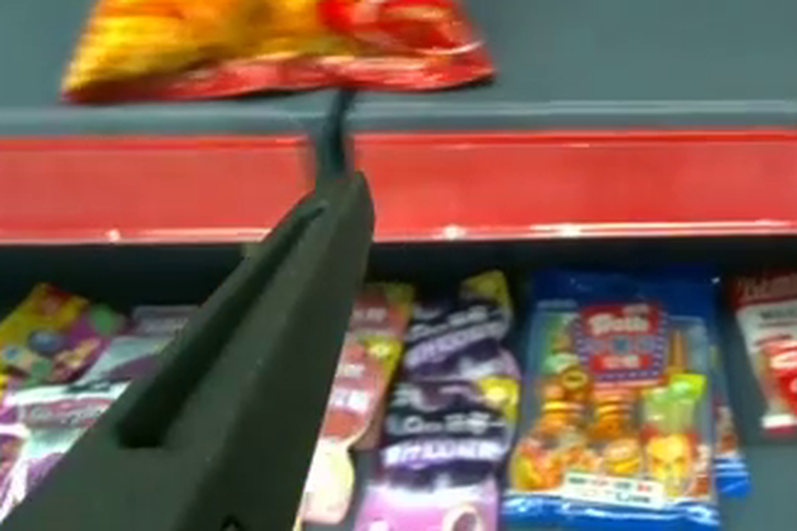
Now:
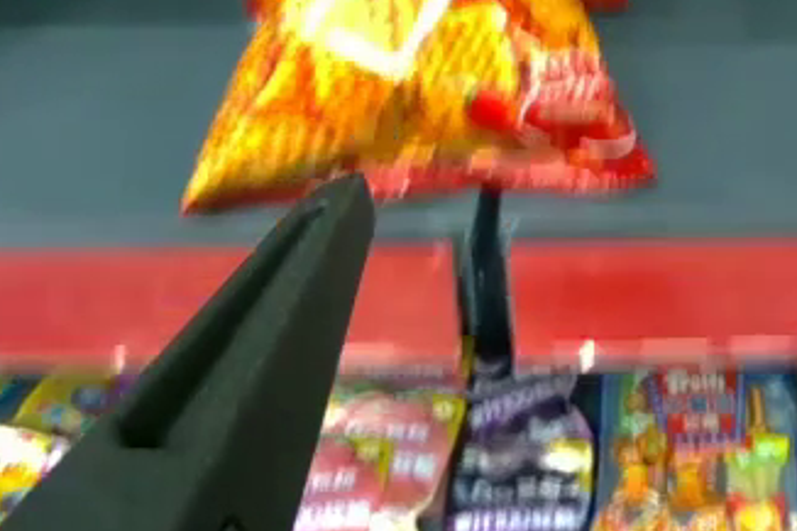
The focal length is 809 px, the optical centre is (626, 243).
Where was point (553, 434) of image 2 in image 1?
[483, 373]
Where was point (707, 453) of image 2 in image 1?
[625, 389]
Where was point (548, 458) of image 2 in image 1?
[477, 396]
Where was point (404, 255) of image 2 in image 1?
[265, 147]
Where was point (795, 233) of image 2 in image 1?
[610, 125]
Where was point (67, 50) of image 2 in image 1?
out of view
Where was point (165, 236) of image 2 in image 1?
[51, 127]
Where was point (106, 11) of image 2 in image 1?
out of view
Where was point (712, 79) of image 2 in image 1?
[568, 3]
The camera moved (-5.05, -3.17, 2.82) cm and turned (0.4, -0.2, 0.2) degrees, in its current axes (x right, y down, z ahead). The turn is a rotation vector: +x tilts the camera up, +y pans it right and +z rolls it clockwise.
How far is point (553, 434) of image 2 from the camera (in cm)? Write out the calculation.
Same point in image 1: (483, 373)
Lens distortion: small
Without the rotation = (483, 373) rotated by (-0.4, 0.2, -0.2) degrees = (486, 379)
Parallax in x = 486 − 553 = -67 px
Pixels from centre = 486 − 626 = -140 px
Depth = (focal length × move right − pixels from centre × move ahead) ÷ parallax = (809 × (-5.05) − (-140) × 2.82) ÷ (-67) = (-4085.45 − (-394.8)) ÷ (-67) = -3690.65 ÷ (-67) = 55.1 cm
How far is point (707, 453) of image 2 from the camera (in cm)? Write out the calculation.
Same point in image 1: (625, 389)
Lens distortion: small
Without the rotation = (625, 389) rotated by (-0.4, 0.2, -0.2) degrees = (628, 395)
Parallax in x = 628 − 707 = -79 px
Pixels from centre = 628 − 626 = 2 px
Depth = (focal length × move right − pixels from centre × move ahead) ÷ parallax = (809 × (-5.05) − 2 × 2.82) ÷ (-79) = (-4085.45 − 5.64) ÷ (-79) = -4091.09 ÷ (-79) = 51.8 cm
